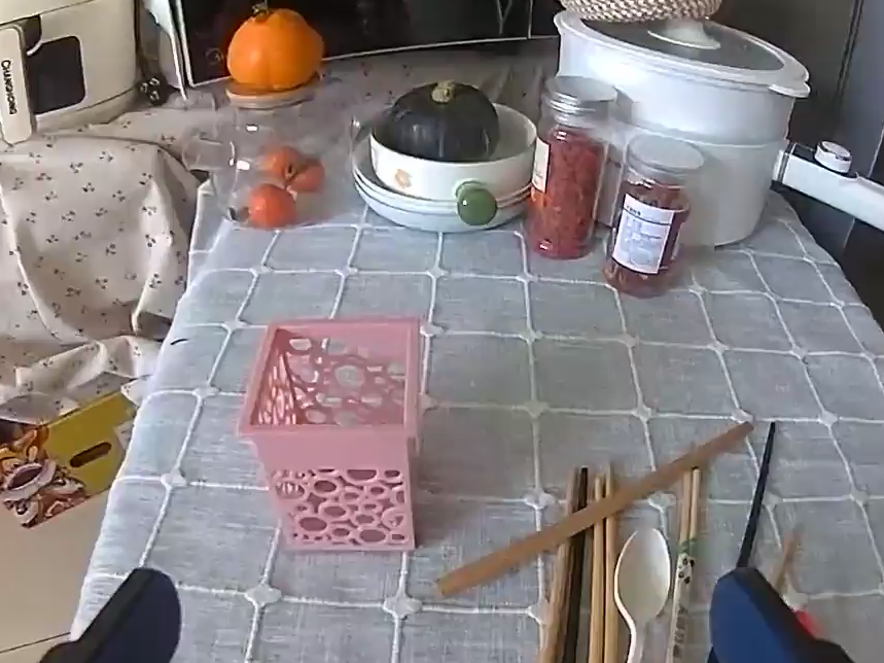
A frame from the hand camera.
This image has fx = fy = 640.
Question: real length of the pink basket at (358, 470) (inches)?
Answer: ~4.6 inches.

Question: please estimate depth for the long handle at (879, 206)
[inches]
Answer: ~17.3 inches.

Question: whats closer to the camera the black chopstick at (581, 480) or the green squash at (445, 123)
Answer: The black chopstick.

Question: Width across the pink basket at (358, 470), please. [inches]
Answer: ~3.0 inches.

